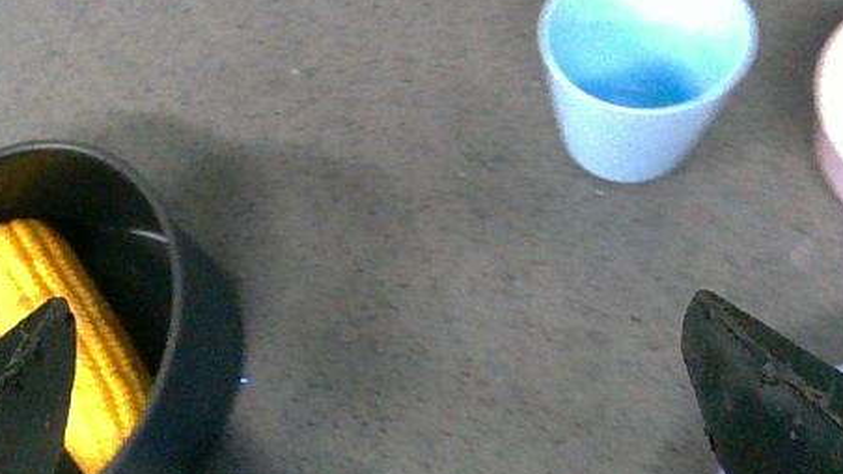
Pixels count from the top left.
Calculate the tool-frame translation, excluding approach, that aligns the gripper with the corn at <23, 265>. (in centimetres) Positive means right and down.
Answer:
-14.9, 15.7
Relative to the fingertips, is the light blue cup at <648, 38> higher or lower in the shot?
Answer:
higher
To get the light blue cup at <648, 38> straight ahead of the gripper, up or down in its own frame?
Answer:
down
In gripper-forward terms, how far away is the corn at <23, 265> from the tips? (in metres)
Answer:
0.203
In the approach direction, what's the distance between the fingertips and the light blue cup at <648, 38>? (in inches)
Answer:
9.0
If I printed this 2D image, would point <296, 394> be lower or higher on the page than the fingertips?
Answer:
lower
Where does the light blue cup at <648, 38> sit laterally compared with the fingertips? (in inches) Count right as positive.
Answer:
5.4
